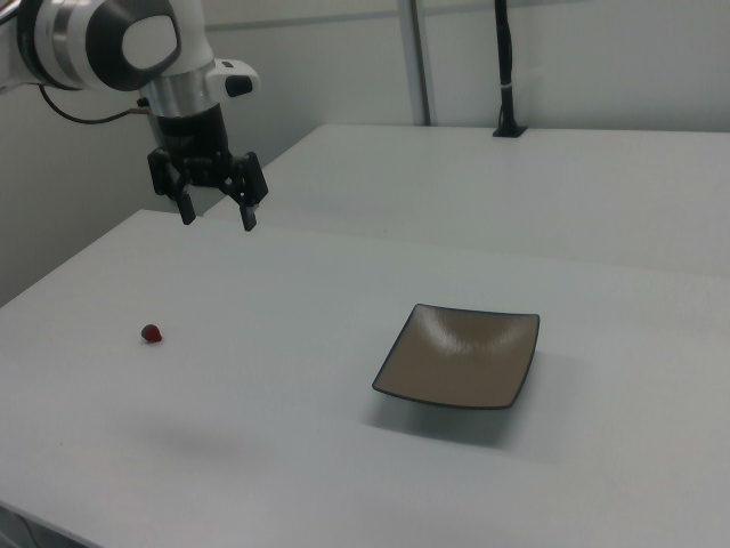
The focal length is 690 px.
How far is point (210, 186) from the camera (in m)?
0.87
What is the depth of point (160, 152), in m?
0.88
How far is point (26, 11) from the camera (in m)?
0.69
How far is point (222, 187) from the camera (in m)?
0.86
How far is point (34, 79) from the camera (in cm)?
71.8
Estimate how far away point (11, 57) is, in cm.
69.5
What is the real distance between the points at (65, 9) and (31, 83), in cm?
10.3
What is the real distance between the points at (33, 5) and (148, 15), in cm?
11.9
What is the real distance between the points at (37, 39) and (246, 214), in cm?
30.8
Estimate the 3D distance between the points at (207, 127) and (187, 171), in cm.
7.5
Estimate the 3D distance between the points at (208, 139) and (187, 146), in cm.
2.5
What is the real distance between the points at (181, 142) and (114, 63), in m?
0.16
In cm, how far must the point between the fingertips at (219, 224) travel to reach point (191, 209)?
4.6
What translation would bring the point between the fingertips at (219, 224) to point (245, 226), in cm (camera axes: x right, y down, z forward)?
4.0, 0.5, -2.7
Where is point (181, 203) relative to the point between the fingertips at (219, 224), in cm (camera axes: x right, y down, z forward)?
-4.7, -2.6, -1.2
